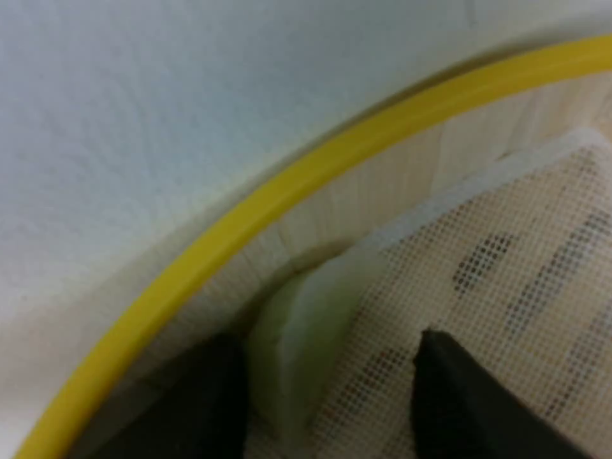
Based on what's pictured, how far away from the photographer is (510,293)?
0.123 metres

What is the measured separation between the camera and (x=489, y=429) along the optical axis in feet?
0.262

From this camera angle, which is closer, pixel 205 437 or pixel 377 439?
pixel 205 437

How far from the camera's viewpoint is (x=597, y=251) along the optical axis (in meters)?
0.124

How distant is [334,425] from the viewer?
4.64 inches

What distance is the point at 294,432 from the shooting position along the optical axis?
4.58 inches

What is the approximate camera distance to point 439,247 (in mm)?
123

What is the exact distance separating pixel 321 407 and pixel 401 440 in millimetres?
18

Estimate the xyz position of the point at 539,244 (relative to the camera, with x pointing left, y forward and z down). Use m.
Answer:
(-0.051, 0.124, 0.003)

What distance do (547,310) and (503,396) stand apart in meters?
0.039

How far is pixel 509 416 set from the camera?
8.4cm

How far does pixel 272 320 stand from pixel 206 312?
0.58 inches

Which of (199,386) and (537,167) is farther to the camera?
(537,167)

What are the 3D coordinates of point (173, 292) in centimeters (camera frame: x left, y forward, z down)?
(2.2, 9.4, 1.0)

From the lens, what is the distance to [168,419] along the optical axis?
83mm
